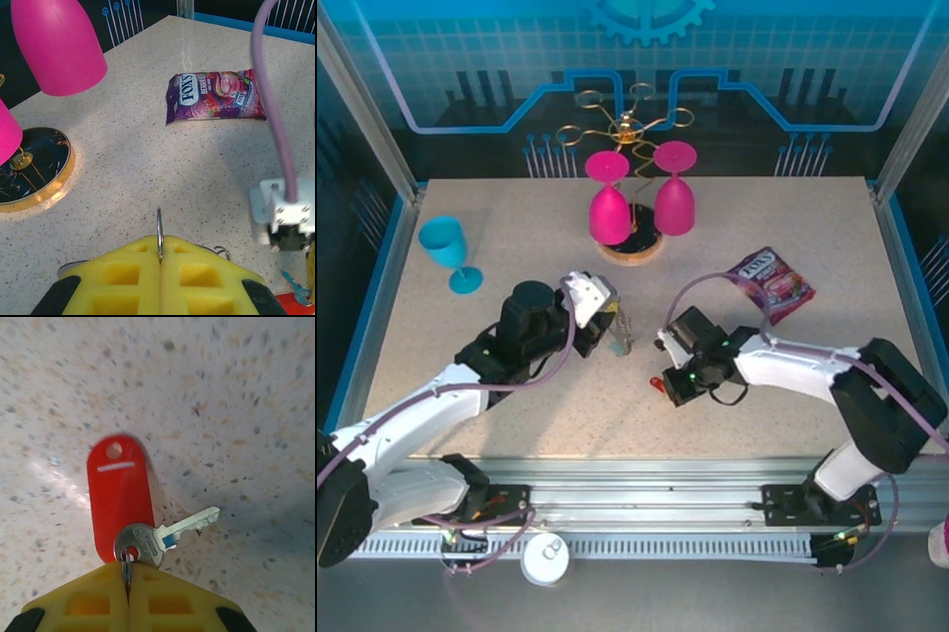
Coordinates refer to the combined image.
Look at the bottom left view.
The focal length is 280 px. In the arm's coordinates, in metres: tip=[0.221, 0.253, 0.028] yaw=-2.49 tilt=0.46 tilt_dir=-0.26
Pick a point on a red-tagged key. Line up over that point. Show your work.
Red-tagged key: at (170, 530)
Where the gripper would land: (141, 558)
Gap right in the image ≈ 0.011 m
Gap up in the image ≈ 0.013 m
Image right, in the arm's axes = (cos(yaw), sin(yaw)) = (cos(-2.49), sin(-2.49)) = (-0.795, -0.606)
Image up, in the arm's axes = (-sin(yaw), cos(yaw)) = (0.606, -0.795)
Move = gap right · image right + gap up · image up = 0.011 · (-0.795, -0.606) + 0.013 · (0.606, -0.795) = (-0.001, -0.017) m
New position = tip + move = (0.221, 0.253) + (-0.001, -0.017) = (0.220, 0.236) m
Distance to move = √((-0.001)² + (-0.017)²) = 0.017 m
Already lined up (within 0.02 m)? 0.017 < 0.02, so yes
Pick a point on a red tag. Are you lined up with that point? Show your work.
Red tag: at (118, 488)
Where the gripper would land: (141, 558)
Gap right in the image ≈ -0.007 m
Gap up in the image ≈ 0.028 m
Image right, in the arm's axes = (cos(yaw), sin(yaw)) = (cos(-2.49), sin(-2.49)) = (-0.795, -0.606)
Image up, in the arm's axes = (-sin(yaw), cos(yaw)) = (0.606, -0.795)
Move = gap right · image right + gap up · image up = -0.007 · (-0.795, -0.606) + 0.028 · (0.606, -0.795) = (0.023, -0.018) m
New position = tip + move = (0.221, 0.253) + (0.023, -0.018) = (0.244, 0.235) m
Distance to move = √(0.023² + (-0.018)²) = 0.029 m
Lined up (within 0.02 m)? 0.029 ≥ 0.02, so no
